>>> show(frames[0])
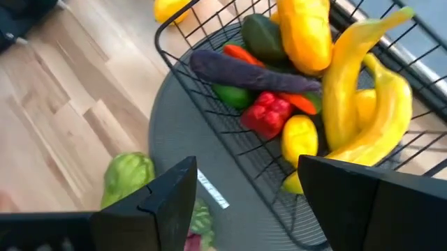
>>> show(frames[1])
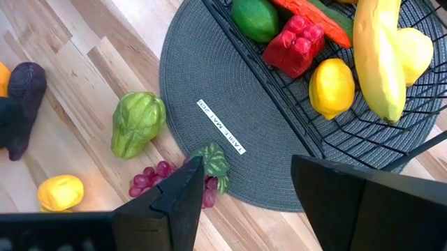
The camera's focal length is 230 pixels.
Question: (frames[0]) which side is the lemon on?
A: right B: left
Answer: A

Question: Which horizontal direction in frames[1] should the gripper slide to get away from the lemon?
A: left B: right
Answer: A

